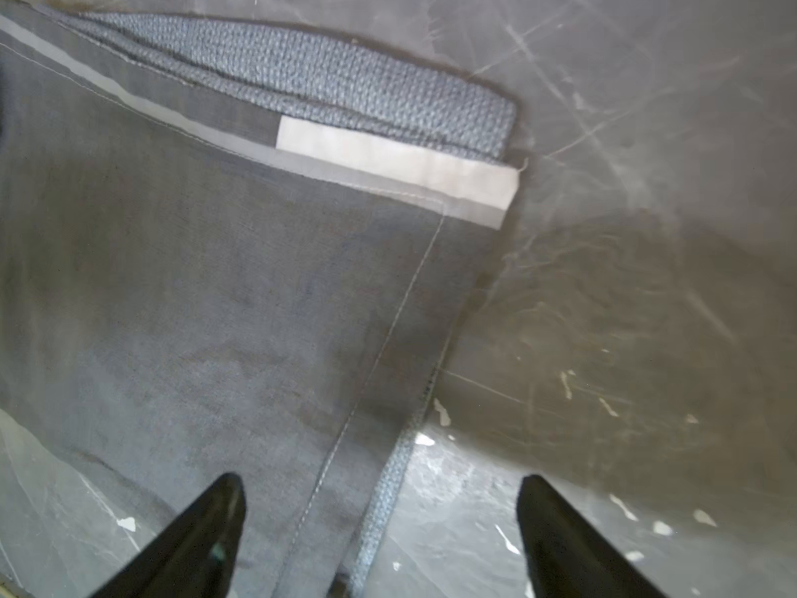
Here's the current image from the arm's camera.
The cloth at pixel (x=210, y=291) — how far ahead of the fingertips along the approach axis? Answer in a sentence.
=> To be level with the cloth at pixel (x=210, y=291), the gripper must still advance 6.6 centimeters.
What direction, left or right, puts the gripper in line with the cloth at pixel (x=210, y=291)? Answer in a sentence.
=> Measured against the claw, the cloth at pixel (x=210, y=291) lies left.
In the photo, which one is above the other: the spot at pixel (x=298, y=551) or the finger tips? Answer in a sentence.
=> In the photo, the finger tips are above the spot at pixel (x=298, y=551).
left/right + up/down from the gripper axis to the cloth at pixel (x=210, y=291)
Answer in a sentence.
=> In the gripper's frame, pointing the fingers straight at the cloth at pixel (x=210, y=291) calls for a shift of 7.0 centimeters left and 2.8 centimeters up.
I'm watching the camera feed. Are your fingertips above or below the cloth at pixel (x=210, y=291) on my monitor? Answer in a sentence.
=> The fingertips appear below the cloth at pixel (x=210, y=291) in the image.
